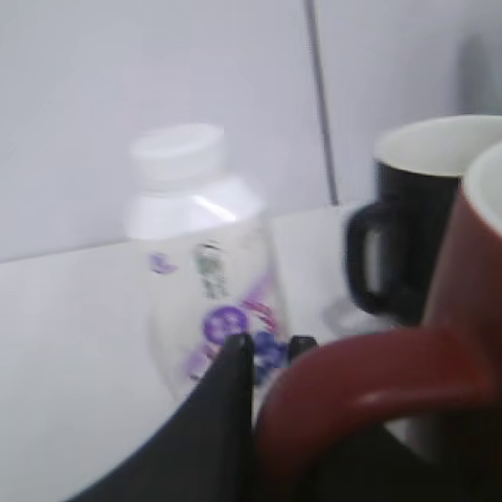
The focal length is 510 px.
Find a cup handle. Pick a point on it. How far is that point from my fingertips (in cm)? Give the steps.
Where the fingertips would meet: pixel (269, 385), depth ≈ 12.0 cm
Cup handle: pixel (346, 386), depth ≈ 7.1 cm
Ahead = object depth - fingertip depth = 7.1 - 12.0 = -4.9 cm
Right of the fingertips ≈ 1.0 cm
Down from the fingertips ≈ -1.4 cm
Distance = √(ahead² + right² + down²) = √((-4.9)² + 1.0² + (-1.4)²) = 5.2 cm
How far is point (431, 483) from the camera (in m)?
0.064
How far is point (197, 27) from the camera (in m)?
0.386
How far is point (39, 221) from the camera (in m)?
0.419
